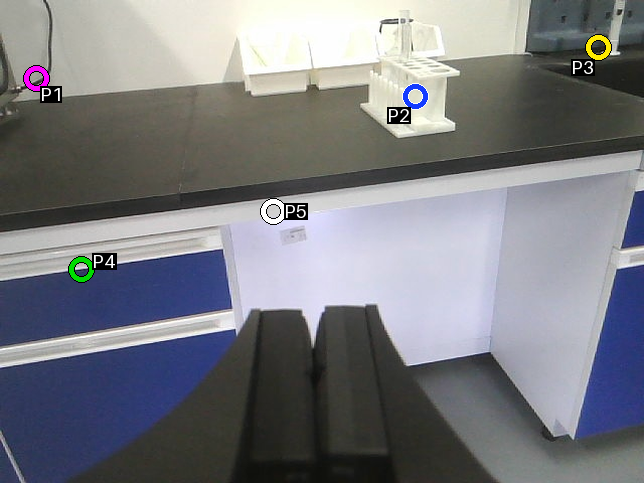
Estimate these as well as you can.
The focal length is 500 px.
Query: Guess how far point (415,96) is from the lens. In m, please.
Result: 0.812m
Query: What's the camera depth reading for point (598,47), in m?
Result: 1.334m
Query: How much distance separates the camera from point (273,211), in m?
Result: 0.688m
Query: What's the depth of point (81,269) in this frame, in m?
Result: 0.689m
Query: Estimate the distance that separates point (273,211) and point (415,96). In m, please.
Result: 0.320m
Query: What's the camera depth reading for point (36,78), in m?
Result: 1.235m
